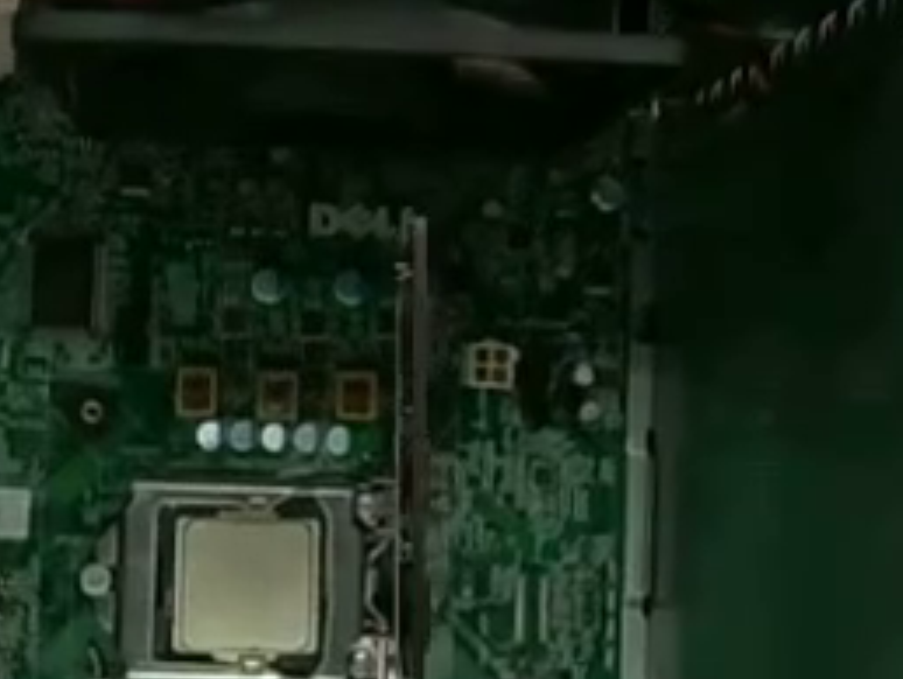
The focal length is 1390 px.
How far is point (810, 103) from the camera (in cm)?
24.6
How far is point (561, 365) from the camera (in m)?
0.328
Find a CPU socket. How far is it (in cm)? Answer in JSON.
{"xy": [243, 575], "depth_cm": 31.5}
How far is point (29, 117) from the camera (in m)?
0.325
